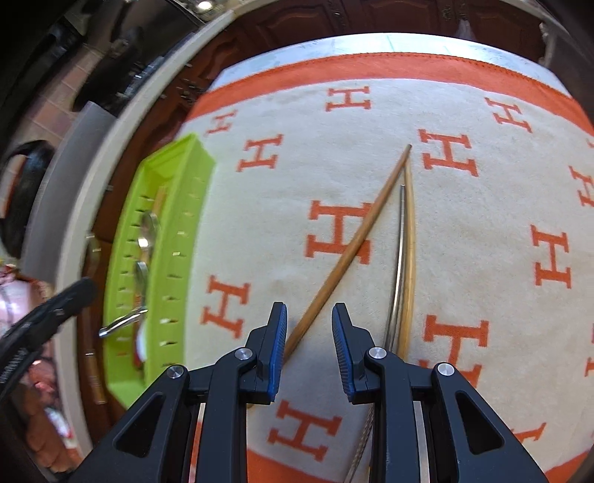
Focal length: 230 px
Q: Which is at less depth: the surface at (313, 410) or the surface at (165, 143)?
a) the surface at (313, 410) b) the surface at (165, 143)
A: a
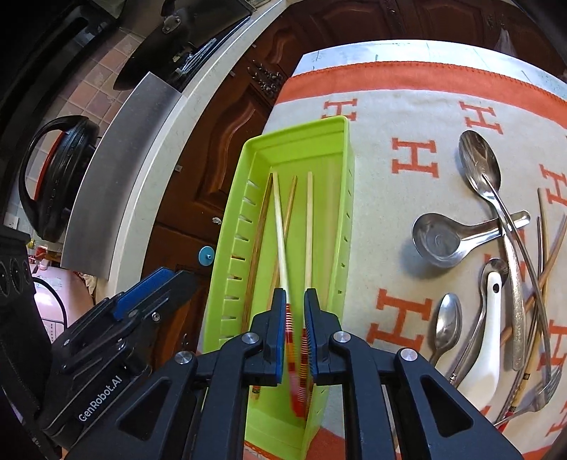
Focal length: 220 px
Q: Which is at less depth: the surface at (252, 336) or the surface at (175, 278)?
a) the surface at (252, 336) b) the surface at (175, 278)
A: a
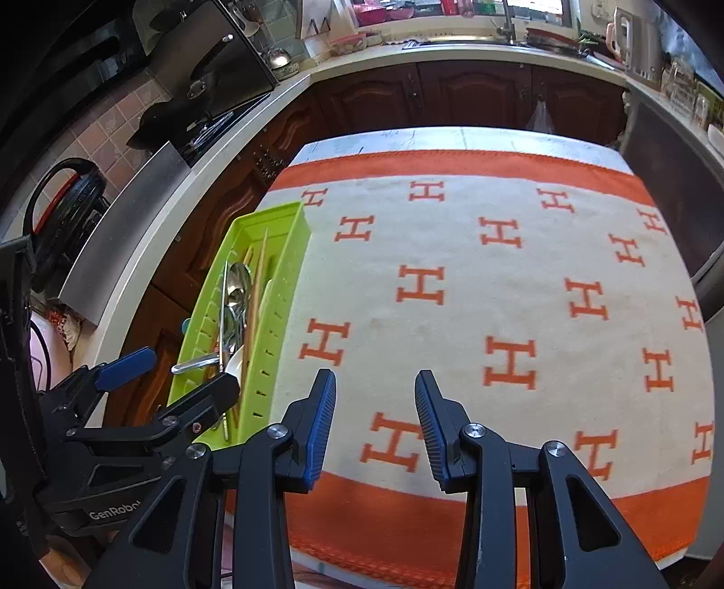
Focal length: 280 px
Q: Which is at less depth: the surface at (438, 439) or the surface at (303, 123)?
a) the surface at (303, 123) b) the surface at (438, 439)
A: b
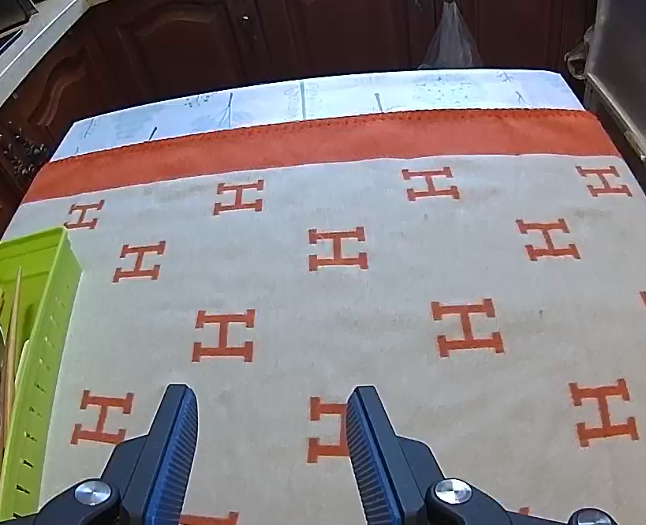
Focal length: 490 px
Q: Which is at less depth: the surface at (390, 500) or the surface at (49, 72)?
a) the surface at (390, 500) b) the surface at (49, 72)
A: a
